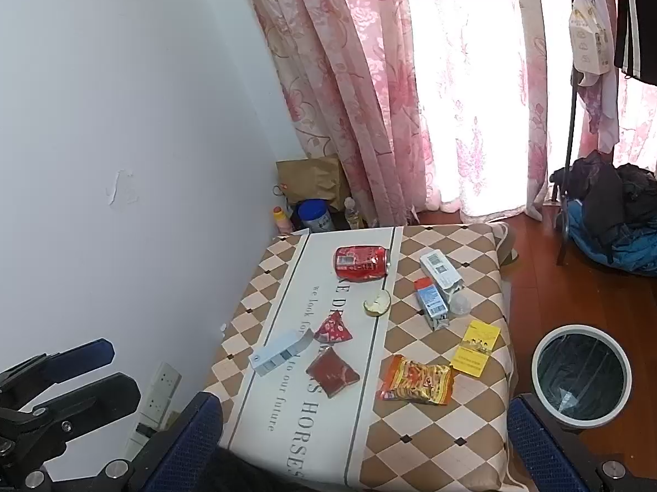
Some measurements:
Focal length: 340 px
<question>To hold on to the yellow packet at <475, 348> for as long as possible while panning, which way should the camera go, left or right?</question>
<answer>Right.</answer>
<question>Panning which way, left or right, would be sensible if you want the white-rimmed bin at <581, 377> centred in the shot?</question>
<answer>Right.</answer>
